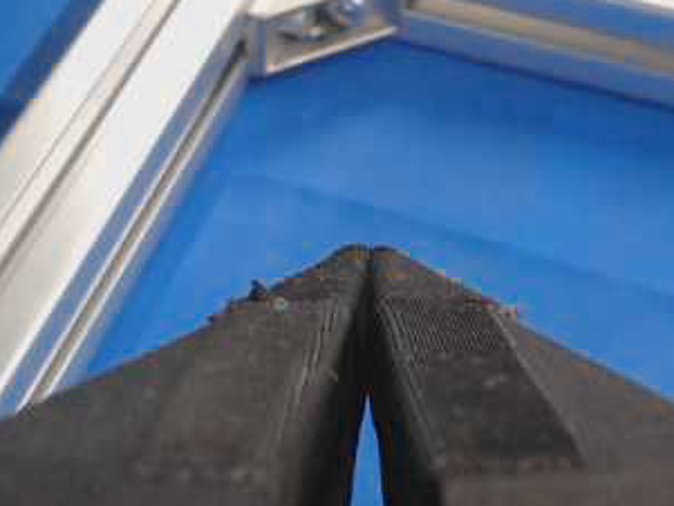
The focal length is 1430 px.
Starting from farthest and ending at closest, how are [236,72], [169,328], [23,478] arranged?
[236,72]
[169,328]
[23,478]

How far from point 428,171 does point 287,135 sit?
3.3 centimetres

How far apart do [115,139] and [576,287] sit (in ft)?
0.32

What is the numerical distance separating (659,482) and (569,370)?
0.95 inches

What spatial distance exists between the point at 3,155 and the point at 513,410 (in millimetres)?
201

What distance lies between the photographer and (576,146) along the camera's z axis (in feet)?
1.06

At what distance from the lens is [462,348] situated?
0.351 ft

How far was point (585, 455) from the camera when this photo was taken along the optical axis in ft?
0.26

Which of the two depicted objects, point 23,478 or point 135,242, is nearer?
point 23,478

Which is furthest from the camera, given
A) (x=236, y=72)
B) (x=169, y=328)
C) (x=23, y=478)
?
(x=236, y=72)

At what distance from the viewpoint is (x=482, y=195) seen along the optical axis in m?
0.31

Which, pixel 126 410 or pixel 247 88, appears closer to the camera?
pixel 126 410

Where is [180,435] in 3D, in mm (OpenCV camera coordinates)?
(-9, 11, 85)

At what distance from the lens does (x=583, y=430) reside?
8.5 cm

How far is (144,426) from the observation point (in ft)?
0.29

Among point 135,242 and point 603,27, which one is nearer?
point 135,242

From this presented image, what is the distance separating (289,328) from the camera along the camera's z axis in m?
0.11

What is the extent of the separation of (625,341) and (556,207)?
0.04 m

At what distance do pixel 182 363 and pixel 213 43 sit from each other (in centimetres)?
20.6

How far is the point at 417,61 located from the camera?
1.120ft

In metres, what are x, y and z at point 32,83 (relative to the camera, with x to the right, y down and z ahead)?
(-0.070, -0.039, 0.329)

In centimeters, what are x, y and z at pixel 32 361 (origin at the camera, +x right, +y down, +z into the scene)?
(-5.2, 1.9, 24.5)

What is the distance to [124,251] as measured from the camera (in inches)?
11.06
